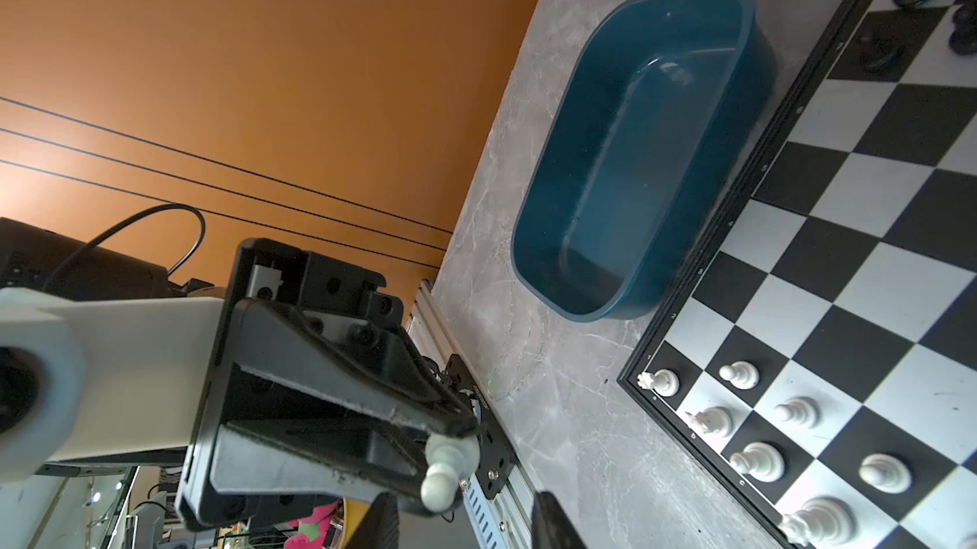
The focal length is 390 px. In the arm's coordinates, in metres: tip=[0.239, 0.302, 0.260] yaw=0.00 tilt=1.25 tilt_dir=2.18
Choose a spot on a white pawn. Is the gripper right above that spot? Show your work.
White pawn: at (742, 376)
Where the gripper would land: (458, 511)
Gap right in the picture ≈ -0.022 m (as if seen from straight overhead; perspective puts the point's pixel right of the landing spot)
Gap up in the picture ≈ 0.058 m
Picture right, in the arm's axes = (cos(yaw), sin(yaw)) = (cos(0.00), sin(0.00)) = (1.000, 0.000)
Picture up, in the arm's axes = (-sin(yaw), cos(yaw)) = (0.000, 1.000)
Move = gap right · picture right + gap up · picture up = -0.022 · (1.000, 0.000) + 0.058 · (0.000, 1.000) = (-0.022, 0.058) m
Target = tip + move = (0.239, 0.302) + (-0.022, 0.058) = (0.217, 0.360) m
Length of the move = √((-0.022)² + 0.058²) = 0.062 m
Lined up (within 0.02 m)? 0.062 ≥ 0.02, so no
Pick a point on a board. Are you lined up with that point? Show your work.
Board: at (853, 275)
Where the gripper would land: (458, 511)
Gap right in the picture ≈ 0.041 m
Gap up in the picture ≈ 0.098 m
Picture right, in the arm's axes = (cos(yaw), sin(yaw)) = (cos(0.00), sin(0.00)) = (1.000, 0.000)
Picture up, in the arm's axes = (-sin(yaw), cos(yaw)) = (0.000, 1.000)
Move = gap right · picture right + gap up · picture up = 0.041 · (1.000, 0.000) + 0.098 · (0.000, 1.000) = (0.041, 0.098) m
Target = tip + move = (0.239, 0.302) + (0.041, 0.098) = (0.280, 0.400) m
Length of the move = √(0.041² + 0.098²) = 0.106 m
Lined up (within 0.02 m)? 0.106 ≥ 0.02, so no
